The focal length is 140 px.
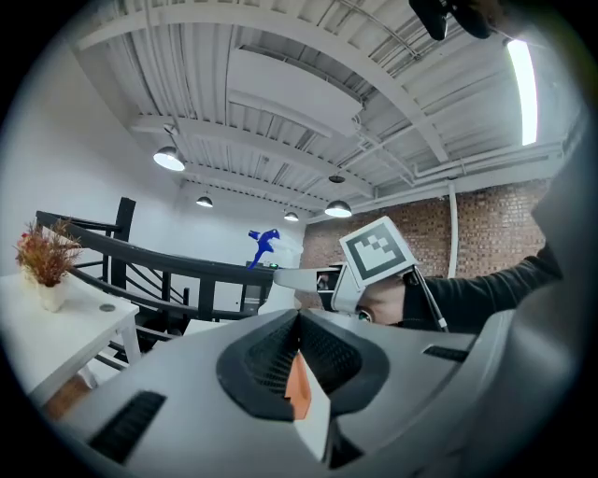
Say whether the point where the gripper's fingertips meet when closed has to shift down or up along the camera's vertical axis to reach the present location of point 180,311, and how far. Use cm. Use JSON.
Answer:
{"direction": "down", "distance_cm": 30.6}

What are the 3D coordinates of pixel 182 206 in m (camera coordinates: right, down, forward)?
(-4.112, -1.119, 4.033)

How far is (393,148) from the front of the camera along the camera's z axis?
2.051 m

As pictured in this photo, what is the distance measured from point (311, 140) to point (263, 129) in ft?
2.977

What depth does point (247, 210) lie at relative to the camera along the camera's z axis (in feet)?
16.595

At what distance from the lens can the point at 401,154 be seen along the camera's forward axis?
2118mm

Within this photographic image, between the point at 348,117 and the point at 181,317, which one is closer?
the point at 348,117

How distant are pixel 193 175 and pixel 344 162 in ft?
14.857

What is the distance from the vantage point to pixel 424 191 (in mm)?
2304

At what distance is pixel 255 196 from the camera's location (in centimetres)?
516.9

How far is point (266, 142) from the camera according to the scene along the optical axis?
7.592ft

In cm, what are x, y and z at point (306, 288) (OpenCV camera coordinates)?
(0.7, 7.0, 18.9)

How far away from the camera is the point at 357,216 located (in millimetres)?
3986

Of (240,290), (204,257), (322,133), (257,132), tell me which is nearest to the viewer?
(322,133)

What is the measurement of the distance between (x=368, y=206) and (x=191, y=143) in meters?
4.689

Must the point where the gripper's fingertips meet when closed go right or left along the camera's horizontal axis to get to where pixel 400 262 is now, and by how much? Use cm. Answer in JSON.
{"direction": "right", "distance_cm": 9.4}

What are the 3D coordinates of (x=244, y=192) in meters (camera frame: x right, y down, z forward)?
(-2.106, -1.727, 4.949)

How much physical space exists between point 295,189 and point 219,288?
15.299 feet

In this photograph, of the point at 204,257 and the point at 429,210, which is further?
the point at 204,257

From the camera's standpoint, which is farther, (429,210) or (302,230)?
(302,230)

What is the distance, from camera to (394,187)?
3.006 metres

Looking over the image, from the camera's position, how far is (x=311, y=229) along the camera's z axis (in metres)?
5.942

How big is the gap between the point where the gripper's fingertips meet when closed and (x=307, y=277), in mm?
81

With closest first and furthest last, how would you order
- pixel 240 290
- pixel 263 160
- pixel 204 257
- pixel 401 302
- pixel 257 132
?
pixel 401 302, pixel 257 132, pixel 263 160, pixel 204 257, pixel 240 290

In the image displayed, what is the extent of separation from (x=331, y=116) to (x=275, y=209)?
14.257 ft

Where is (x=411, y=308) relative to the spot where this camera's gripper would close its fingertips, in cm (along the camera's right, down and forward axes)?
(12.1, 2.8, 2.0)

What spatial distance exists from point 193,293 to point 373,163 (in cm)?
672.2
